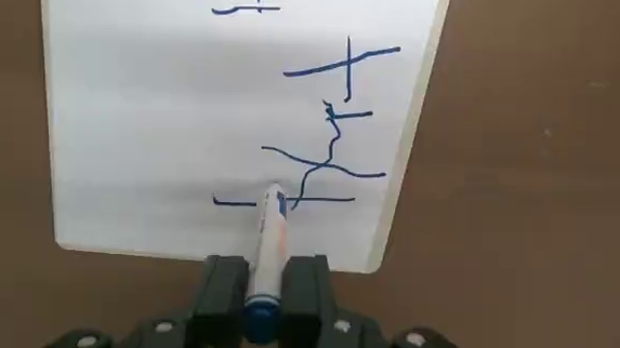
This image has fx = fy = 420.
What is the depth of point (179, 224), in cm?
27.6
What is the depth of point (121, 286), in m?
0.292
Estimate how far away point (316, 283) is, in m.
0.127
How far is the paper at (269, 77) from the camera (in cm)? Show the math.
True size ≈ 22.1 cm
Opposite edges: (47, 77), (426, 77)
Size in the image = 426 - 47 = 379 px
Depth = focal length * true size / size in the image = 420 * 22.1 / 379 = 24.5 cm
